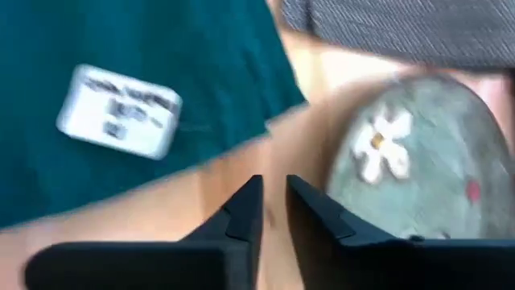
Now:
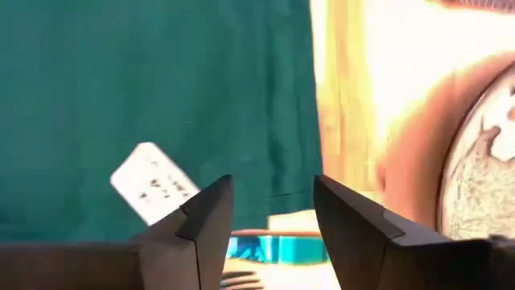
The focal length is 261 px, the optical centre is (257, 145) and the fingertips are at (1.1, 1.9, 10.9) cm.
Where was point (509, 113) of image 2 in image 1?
[372, 142]
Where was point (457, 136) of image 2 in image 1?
[333, 160]
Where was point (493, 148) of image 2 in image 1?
[362, 173]
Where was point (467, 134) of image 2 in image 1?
[341, 162]
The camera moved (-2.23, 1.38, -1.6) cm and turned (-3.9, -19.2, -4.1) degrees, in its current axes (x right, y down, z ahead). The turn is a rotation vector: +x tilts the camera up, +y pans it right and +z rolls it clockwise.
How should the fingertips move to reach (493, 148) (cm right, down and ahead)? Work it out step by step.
Same point in image 1: (362, 173)
Lens distortion: small
Without the rotation = (362, 173) rotated by (3.9, 19.2, 4.1) degrees = (481, 172)
Disparity in y = 172 − 148 = 24 px
Pixels from centre = 172 − 145 = 27 px
Depth = (focal length × move down − pixels from centre × move ahead) ÷ disparity = (261 × 1.38 − 27 × (-1.6)) ÷ 24 = (360.18 − (-43.2)) ÷ 24 = 403.38 ÷ 24 = 16.8 cm
Right of the camera ≈ 15.4 cm
Down from the camera ≈ 0.2 cm
From the fingertips = (right, down, depth) − fingertips = (15.4, 0.2, 16.8) − (1.1, 1.9, 10.9) = (14.3, -1.7, 5.9) cm
Between the fingers? no
